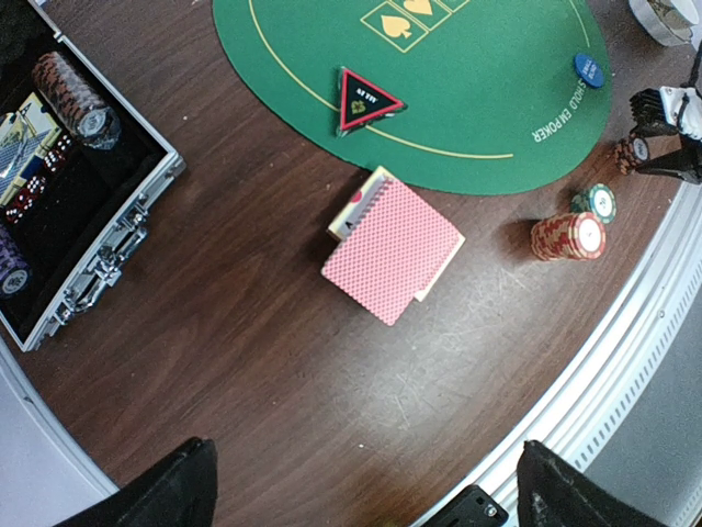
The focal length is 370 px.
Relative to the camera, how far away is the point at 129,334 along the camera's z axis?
0.853ft

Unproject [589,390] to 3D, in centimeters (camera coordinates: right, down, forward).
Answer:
(24.7, 12.5, 33.2)

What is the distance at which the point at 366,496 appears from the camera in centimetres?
29.0

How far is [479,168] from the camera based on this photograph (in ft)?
1.031

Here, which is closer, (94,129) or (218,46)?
(94,129)

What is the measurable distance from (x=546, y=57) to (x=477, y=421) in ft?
1.306

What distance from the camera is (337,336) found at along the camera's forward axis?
290 millimetres

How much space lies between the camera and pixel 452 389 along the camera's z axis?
0.306m

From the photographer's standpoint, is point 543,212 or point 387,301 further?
point 543,212

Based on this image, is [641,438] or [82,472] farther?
[641,438]

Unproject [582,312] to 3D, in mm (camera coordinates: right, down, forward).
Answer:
(230, 39, 333)

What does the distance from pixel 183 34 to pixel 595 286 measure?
484 mm

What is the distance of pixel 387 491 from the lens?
29.3 centimetres

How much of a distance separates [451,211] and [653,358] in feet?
1.077

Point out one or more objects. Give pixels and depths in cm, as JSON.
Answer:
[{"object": "black-red triangle", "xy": [368, 101], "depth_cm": 28.6}]

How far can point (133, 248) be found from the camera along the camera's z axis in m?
0.257

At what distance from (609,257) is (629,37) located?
36.5 cm

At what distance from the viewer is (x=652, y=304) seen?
1.158ft
